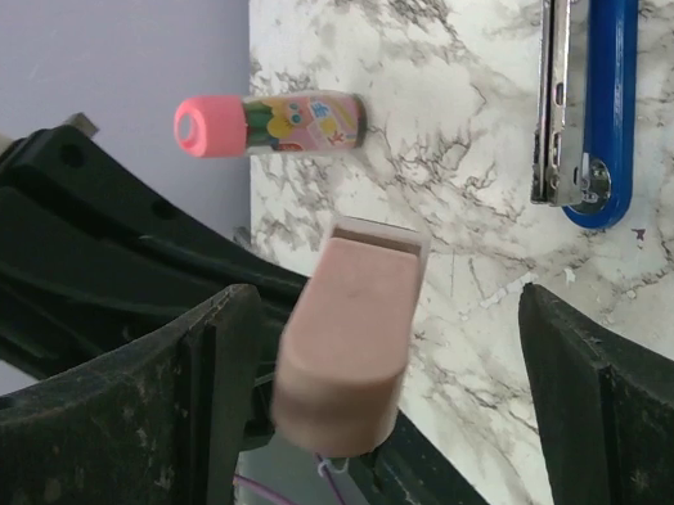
- Exercise: find the lateral displacement from the fingertips to the blue stapler seen at (x=580, y=183). I need it in centimeters. Leave out the unit. Count right as positive.
= 7.9
- I'd like the distance from the camera to the blue stapler seen at (x=580, y=183). I need it in centimeters. Leave out the unit.
= 24.0
